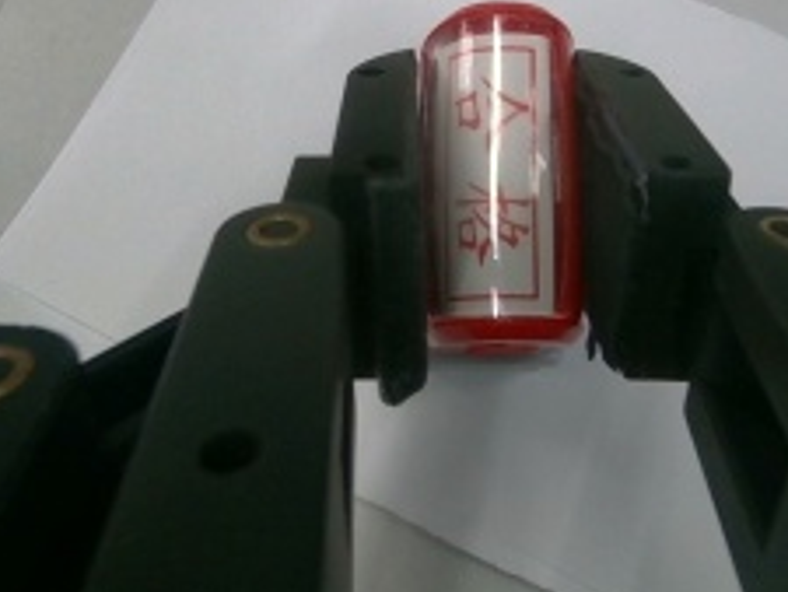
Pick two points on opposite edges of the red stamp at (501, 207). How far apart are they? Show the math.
Physical size ≈ 4.8 cm
Edges: (493, 1), (508, 351)
Size in pixels = √((508 − 493)² + (351 − 1)²) = 350 px
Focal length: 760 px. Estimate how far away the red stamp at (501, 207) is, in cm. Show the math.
Depth = focal length × physical size / size in pixels = 760 × 4.8 / 350 = 10.4 cm
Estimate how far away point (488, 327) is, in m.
0.10
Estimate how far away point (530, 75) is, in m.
0.10
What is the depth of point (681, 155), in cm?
8.5
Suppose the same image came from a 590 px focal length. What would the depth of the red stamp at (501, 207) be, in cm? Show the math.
Depth = focal length × physical size / size in pixels = 590 × 4.8 / 350 = 8.1 cm
